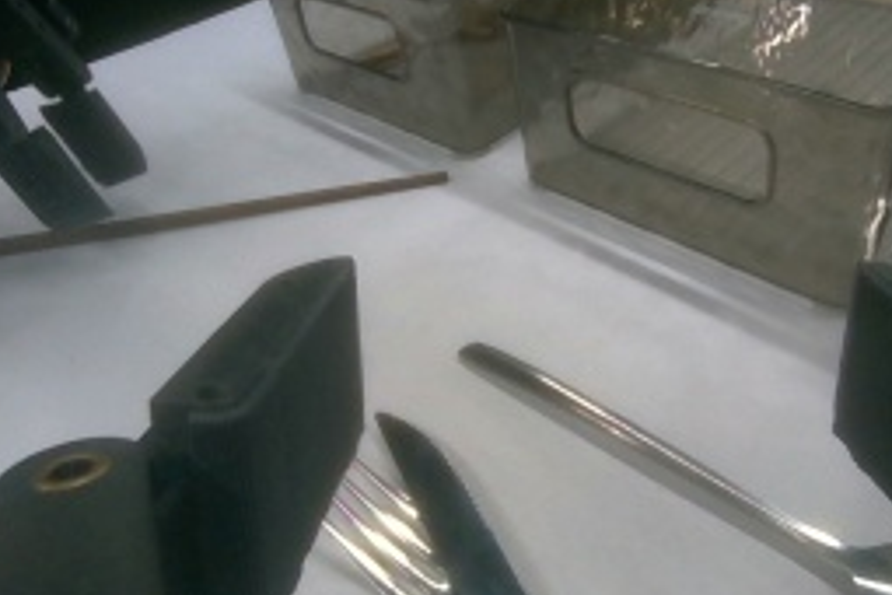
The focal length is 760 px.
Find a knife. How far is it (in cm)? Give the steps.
Location: (484, 579)
Opposite edges: (442, 561), (492, 534)
Apparent size = sqrt((492 - 442)^2 + (561 - 534)^2) = 57 px
Physical size: about 1.4 cm
Depth = focal length * physical size / apparent size = 760 * 1.4 / 57 = 18.7 cm
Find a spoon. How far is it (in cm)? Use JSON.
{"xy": [890, 579], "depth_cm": 18.2}
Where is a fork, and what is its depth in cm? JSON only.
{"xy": [376, 526], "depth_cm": 20.8}
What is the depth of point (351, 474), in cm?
22.4
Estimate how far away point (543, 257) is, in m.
0.293
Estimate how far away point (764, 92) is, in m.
0.223
